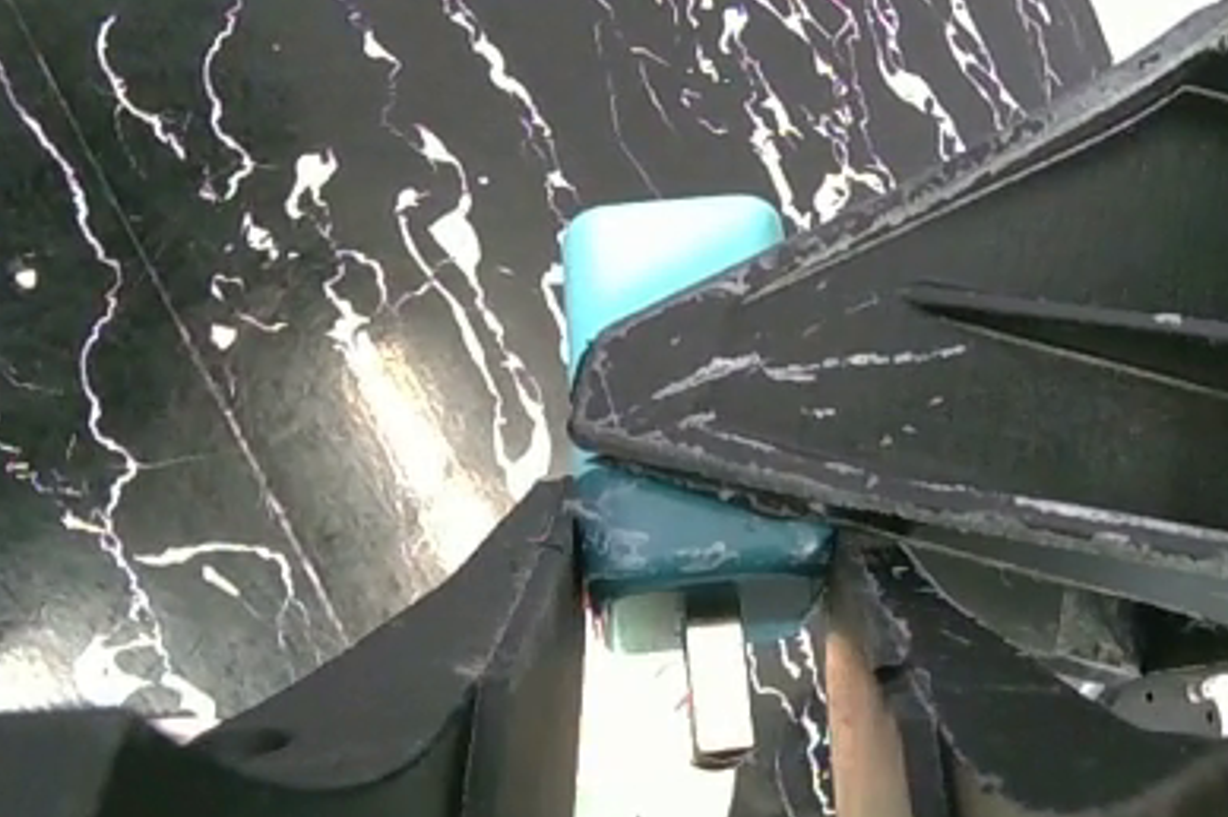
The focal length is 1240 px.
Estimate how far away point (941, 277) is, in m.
0.127
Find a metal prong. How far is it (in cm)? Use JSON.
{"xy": [720, 679], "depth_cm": 12.7}
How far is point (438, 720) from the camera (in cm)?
7.9
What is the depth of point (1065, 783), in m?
0.068
